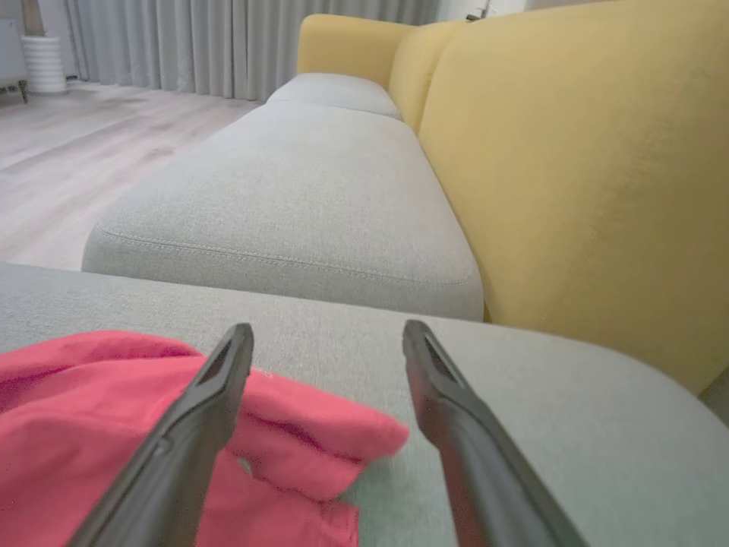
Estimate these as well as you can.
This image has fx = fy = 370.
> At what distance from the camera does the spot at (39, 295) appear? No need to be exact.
10 inches
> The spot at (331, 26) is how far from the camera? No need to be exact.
91 inches
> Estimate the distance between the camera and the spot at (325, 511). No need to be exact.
6 inches
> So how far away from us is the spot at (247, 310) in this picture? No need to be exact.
12 inches
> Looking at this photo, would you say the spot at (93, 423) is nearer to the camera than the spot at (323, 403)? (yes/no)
yes
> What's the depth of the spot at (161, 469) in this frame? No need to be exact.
2 inches
